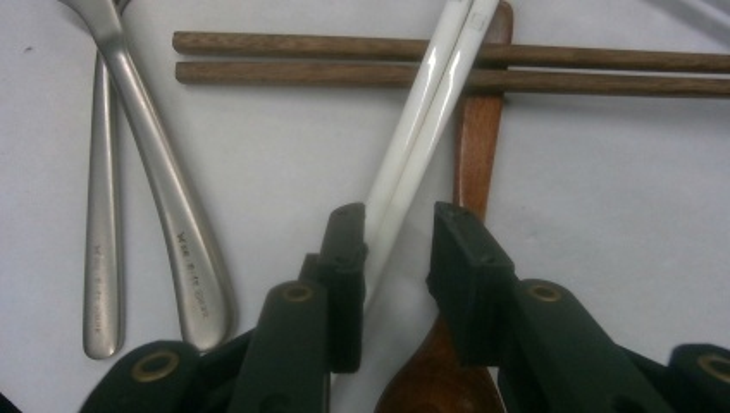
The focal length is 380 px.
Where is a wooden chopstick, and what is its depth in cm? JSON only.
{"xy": [205, 43], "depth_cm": 13.2}
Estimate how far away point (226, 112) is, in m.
0.136
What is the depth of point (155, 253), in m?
0.131
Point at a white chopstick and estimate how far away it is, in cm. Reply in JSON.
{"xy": [393, 202], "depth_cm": 9.9}
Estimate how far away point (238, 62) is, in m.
0.131
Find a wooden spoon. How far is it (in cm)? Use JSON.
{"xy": [434, 386], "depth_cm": 11.1}
